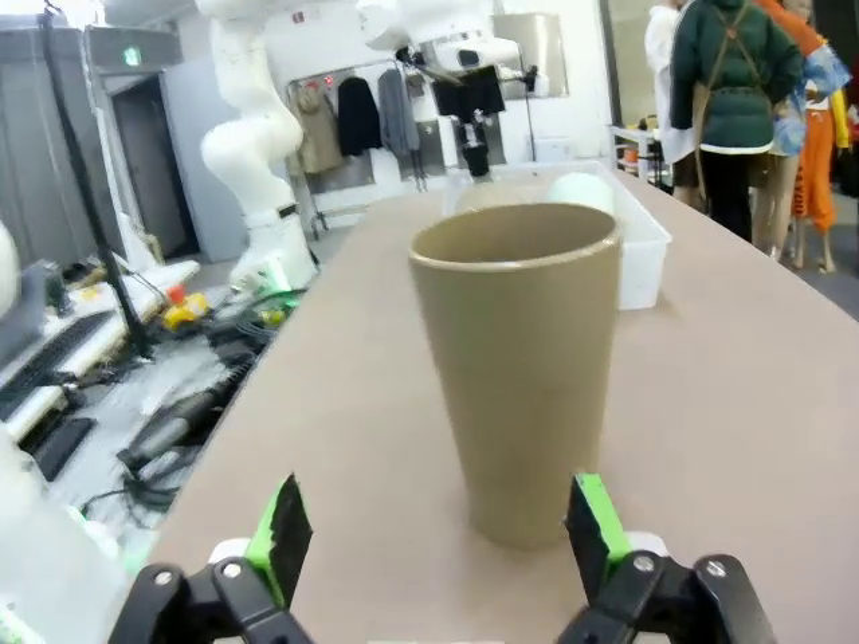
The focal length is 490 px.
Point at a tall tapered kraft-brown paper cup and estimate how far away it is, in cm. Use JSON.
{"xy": [514, 281], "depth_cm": 15.5}
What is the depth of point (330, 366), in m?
0.436
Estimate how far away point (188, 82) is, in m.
3.390
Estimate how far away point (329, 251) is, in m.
3.680
